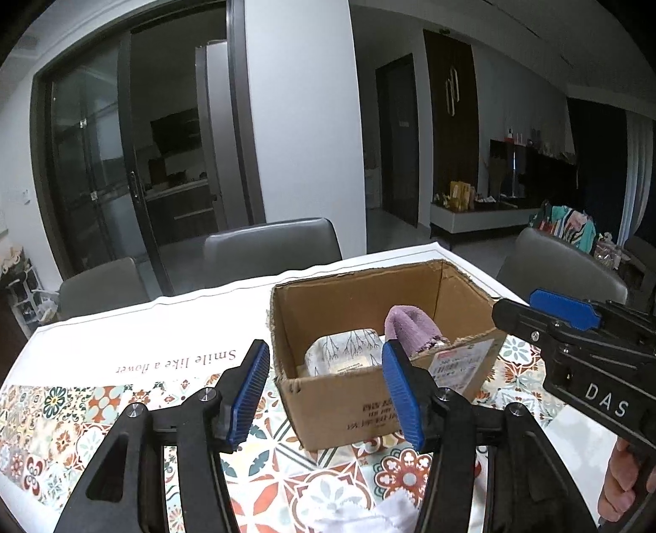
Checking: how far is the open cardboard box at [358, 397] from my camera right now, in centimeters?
19.9 cm, roughly.

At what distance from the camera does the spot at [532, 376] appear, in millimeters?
287 mm, roughly.

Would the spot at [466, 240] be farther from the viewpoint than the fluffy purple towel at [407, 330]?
yes

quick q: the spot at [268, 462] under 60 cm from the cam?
yes

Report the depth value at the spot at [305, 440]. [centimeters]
Roughly 22.7 cm from the viewpoint.

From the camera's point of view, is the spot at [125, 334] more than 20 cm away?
yes

